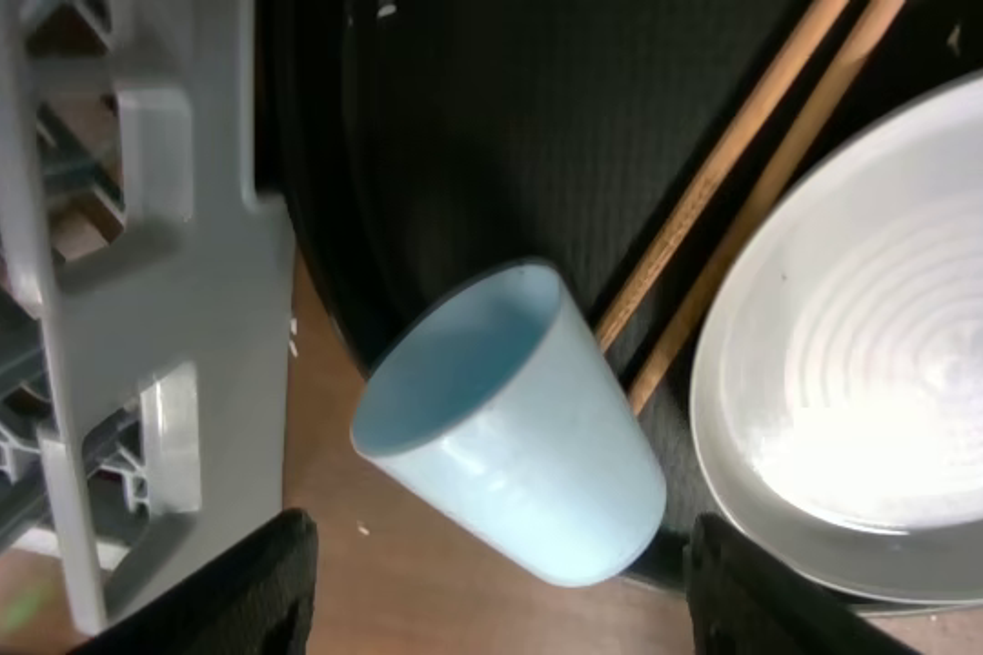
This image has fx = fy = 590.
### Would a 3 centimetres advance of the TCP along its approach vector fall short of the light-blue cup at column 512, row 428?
Yes

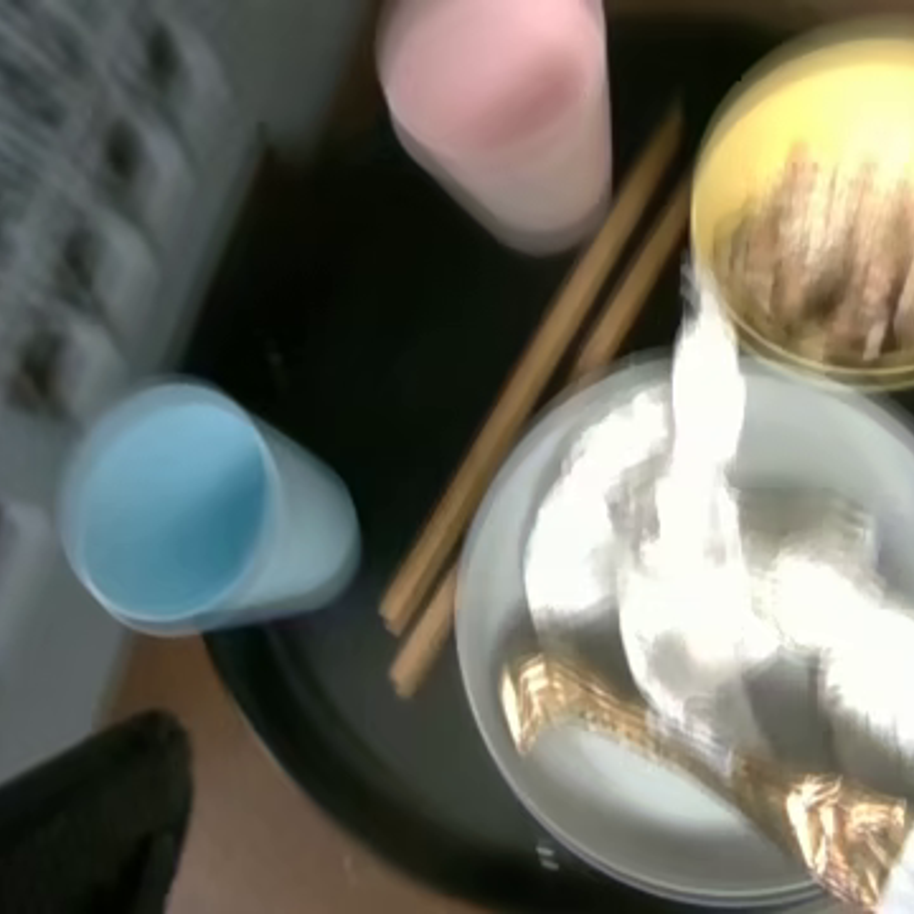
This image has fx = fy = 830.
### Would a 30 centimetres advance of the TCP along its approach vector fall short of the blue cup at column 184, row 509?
No

